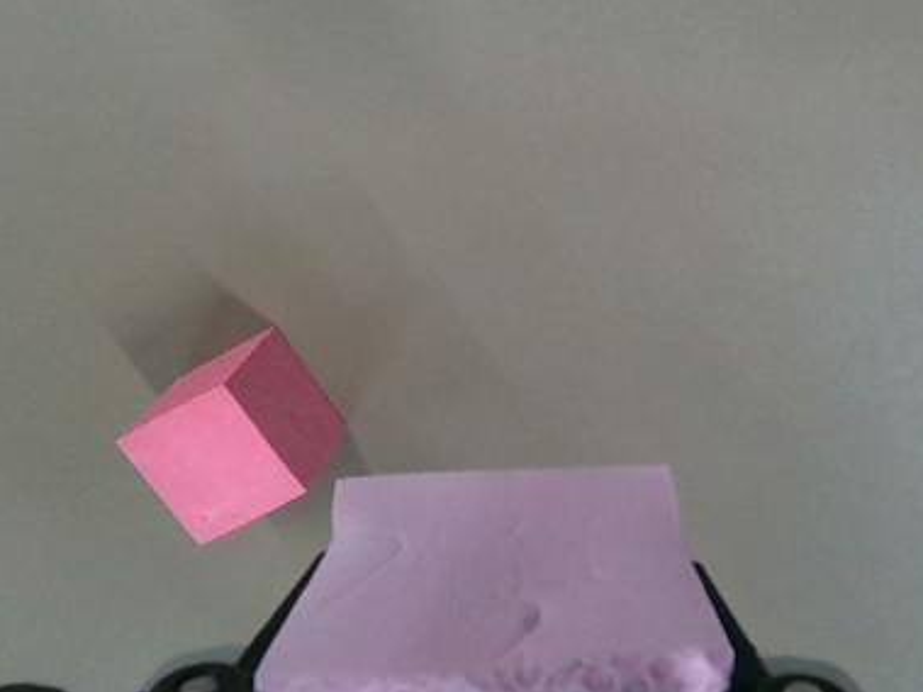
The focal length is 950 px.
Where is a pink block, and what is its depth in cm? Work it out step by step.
Location: (247, 427)
Edge pixels: (158, 495), (316, 382)
Size in the image = √((316 − 158)² + (495 − 382)²) = 194 px
True size ≈ 8.2 cm
Distance from the camera = focal length × true size ÷ size in the image = 950 × 8.2 ÷ 194 = 40.2 cm
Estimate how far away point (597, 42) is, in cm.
38.7
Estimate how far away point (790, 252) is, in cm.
40.9
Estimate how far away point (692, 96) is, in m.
0.391
